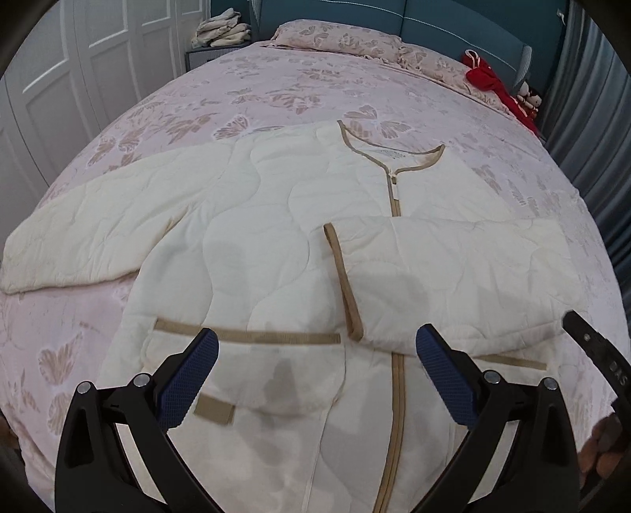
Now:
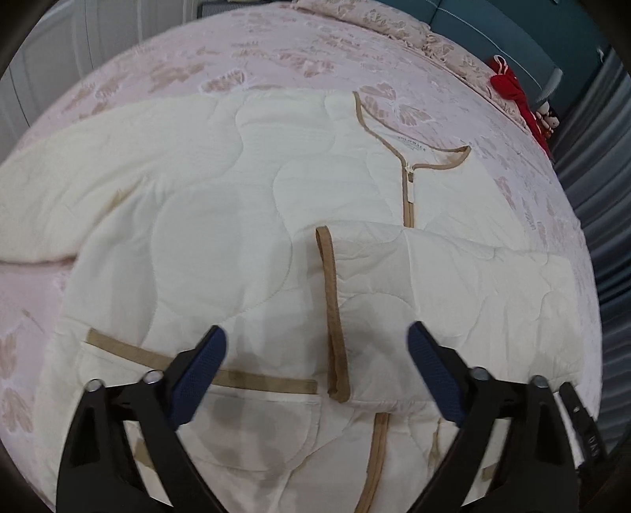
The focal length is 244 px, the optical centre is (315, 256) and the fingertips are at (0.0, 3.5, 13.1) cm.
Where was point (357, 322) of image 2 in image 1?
[361, 281]
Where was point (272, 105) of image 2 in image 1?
[276, 143]
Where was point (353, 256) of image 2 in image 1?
[351, 238]
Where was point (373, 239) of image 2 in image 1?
[365, 226]
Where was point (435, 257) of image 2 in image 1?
[419, 233]
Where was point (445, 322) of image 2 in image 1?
[432, 278]
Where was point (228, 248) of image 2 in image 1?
[262, 248]
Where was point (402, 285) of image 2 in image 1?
[392, 254]
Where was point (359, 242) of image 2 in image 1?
[355, 229]
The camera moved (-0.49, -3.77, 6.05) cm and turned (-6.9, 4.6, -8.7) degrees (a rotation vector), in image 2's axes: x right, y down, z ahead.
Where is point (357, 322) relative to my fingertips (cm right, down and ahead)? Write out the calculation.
In image 1: (361, 281)
Lens distortion: small
Corrected for the turn = (361, 281) rotated by (6.9, -4.6, 8.7) degrees = (339, 257)
Shift in y = 257 - 322 = -65 px
Pixels from centre = 257 - 256 = 1 px
Depth = (focal length * move down - pixels from centre * move ahead) / shift = (244 * (-3.77) - 1 * 6.05) / (-65) = (-919.88 - 6.05) / (-65) = -925.93 / (-65) = 14.2 cm
Right of the camera ≈ 2.5 cm
Down from the camera ≈ 4.0 cm
From the fingertips = (right, down, depth) - fingertips = (2.5, 4.0, 14.2) - (0.0, 3.5, 13.1) = (2.5, 0.5, 1.1) cm
Between the fingers? maybe
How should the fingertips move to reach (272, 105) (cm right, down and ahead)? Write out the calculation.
In image 1: (276, 143)
Lens distortion: too large to triangulate
Depth by eye ≈ 22.5 cm
Right of the camera ≈ -4.6 cm
Down from the camera ≈ -16.4 cm
From the fingertips = (right, down, depth) - fingertips = (-4.6, -16.4, 22.5) - (0.0, 3.5, 13.1) = (-4.6, -19.9, 9.4) cm
Between the fingers? no
